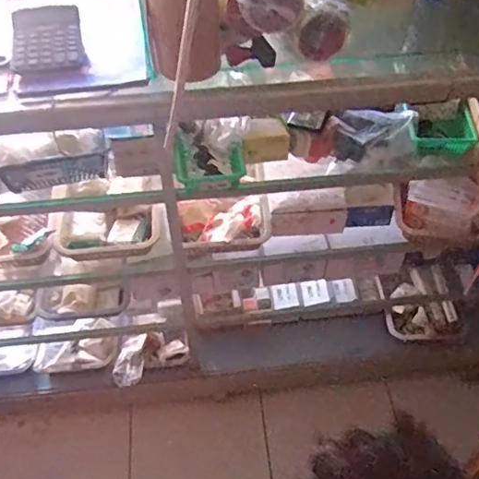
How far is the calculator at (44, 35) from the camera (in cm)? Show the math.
Endpoints: (10, 58), (87, 58)
True size ≈ 13.1 cm
Size in pixels = 87 - 10 = 77 px
Focal length ≈ 550 px
Distance from the camera = focal length × true size / size in pixels = 550 × 13.1 / 77 = 93.6 cm
